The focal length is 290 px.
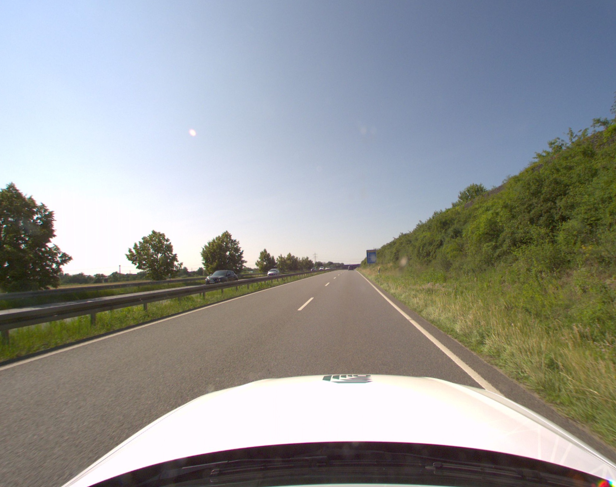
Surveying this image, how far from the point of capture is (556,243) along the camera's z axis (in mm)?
8921

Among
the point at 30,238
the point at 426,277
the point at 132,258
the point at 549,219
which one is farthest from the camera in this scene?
the point at 132,258

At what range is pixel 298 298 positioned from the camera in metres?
13.6

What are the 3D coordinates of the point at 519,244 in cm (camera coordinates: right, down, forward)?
(922, 3, 1180)

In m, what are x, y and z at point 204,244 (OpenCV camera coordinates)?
(-16.50, 0.32, 50.34)

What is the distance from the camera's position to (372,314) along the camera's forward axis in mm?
8897

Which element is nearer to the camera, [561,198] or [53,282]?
[561,198]

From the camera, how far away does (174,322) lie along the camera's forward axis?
8.67 m

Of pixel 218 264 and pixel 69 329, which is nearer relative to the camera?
pixel 69 329

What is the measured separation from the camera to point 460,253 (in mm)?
17573

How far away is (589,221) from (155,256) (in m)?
37.9

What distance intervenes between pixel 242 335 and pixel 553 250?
10143mm

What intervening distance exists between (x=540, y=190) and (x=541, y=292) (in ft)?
16.7

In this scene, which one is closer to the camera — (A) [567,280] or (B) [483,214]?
(A) [567,280]

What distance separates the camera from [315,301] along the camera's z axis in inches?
482

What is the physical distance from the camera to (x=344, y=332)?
646cm

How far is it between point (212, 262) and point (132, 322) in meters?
42.0

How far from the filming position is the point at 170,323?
8530mm

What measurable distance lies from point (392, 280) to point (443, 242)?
4.38m

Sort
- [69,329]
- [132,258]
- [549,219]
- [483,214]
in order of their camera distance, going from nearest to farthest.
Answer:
[69,329] → [549,219] → [483,214] → [132,258]

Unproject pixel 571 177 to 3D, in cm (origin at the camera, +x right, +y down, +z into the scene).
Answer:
(1022, -254, 1040)

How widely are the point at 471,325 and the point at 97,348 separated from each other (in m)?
7.46

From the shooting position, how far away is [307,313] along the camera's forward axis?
9319 mm
